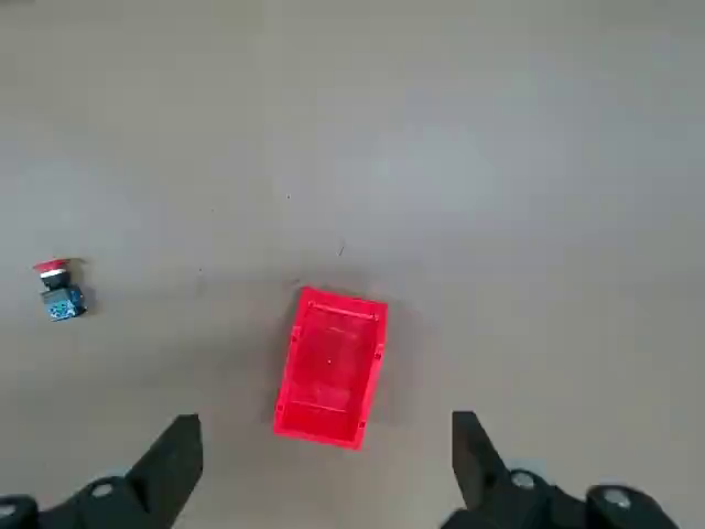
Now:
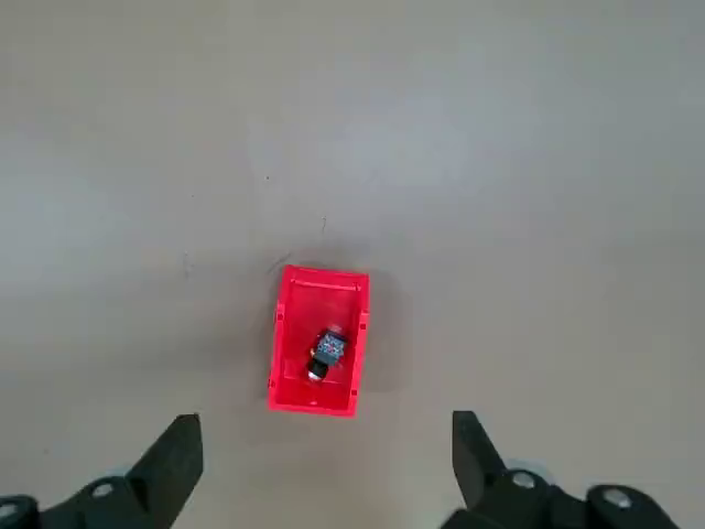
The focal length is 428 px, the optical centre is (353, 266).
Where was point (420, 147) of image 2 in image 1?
[448, 178]
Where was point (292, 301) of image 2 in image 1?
[307, 324]
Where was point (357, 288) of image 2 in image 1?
[375, 317]
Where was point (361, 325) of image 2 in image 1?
[376, 355]
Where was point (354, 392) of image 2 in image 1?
[362, 424]
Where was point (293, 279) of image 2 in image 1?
[311, 302]
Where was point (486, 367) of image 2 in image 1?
[501, 408]
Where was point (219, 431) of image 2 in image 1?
[221, 451]
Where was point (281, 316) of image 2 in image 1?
[295, 339]
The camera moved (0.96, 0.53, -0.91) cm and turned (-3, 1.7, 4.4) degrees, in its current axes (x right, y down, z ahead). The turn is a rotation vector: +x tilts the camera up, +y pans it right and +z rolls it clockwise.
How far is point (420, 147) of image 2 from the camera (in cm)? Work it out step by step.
Match in image 1: (448, 178)
Lens distortion: small
Without the rotation = (448, 178) rotated by (3, -1.7, -4.4) degrees = (428, 148)
Shift in x = 428 − 420 = 8 px, too small to triangulate
Depth ≈ 57.2 cm
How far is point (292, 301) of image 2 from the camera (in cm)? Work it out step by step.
Match in image 1: (307, 324)
Lens distortion: small
Without the rotation = (307, 324) rotated by (3, -1.7, -4.4) degrees = (298, 305)
Shift in x = 298 − 292 = 6 px, too small to triangulate
Depth ≈ 57.6 cm
